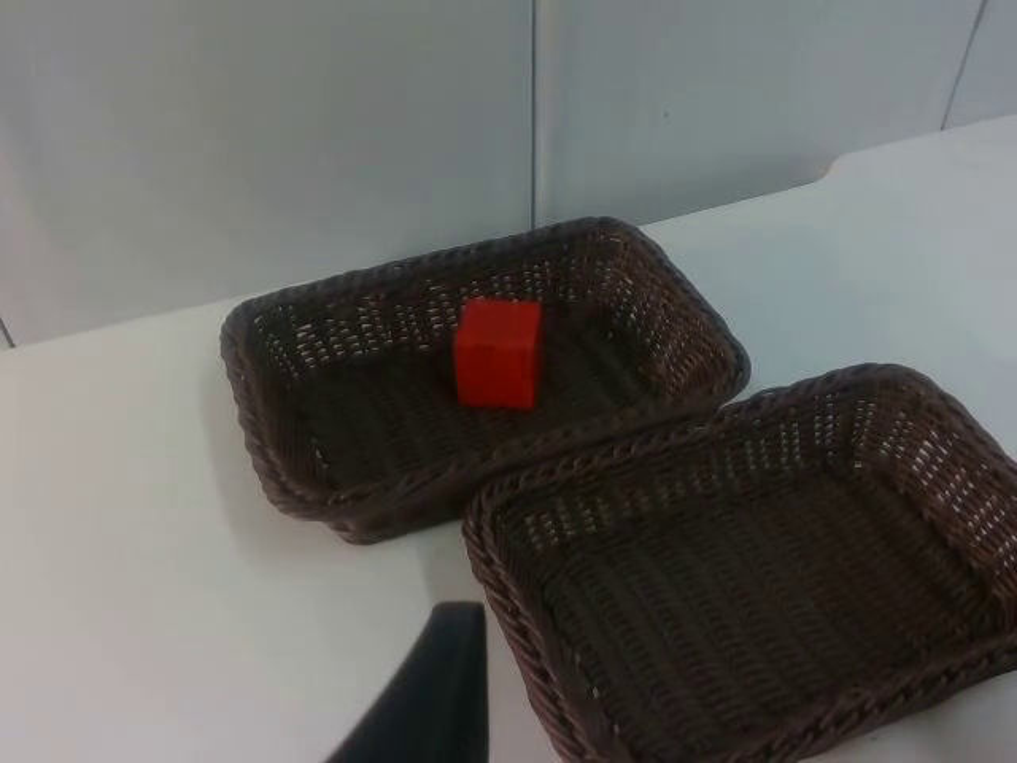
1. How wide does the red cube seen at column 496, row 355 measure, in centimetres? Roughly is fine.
5 cm
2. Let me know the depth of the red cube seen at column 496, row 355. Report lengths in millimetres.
579 mm
